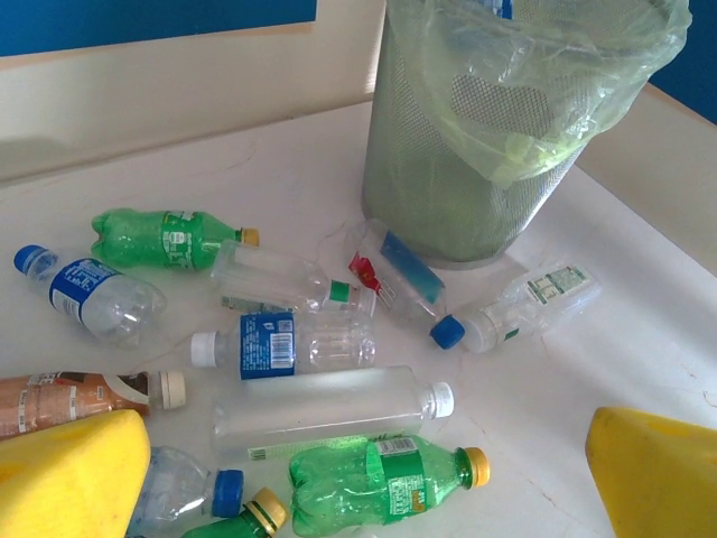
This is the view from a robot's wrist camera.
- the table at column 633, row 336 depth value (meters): 0.52
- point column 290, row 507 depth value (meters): 0.33
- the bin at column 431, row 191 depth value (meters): 0.45
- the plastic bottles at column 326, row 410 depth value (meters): 0.35
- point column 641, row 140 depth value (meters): 0.69
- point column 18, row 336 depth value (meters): 0.40
